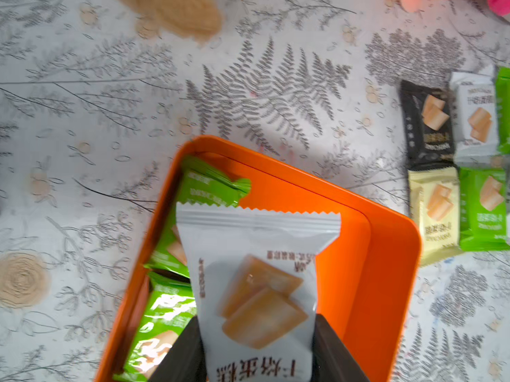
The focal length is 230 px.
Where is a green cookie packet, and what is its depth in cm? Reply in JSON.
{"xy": [483, 232], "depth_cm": 23.2}
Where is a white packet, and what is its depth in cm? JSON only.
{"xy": [253, 251], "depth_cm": 7.7}
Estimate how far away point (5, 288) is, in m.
0.170
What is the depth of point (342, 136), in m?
0.222
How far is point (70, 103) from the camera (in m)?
0.181
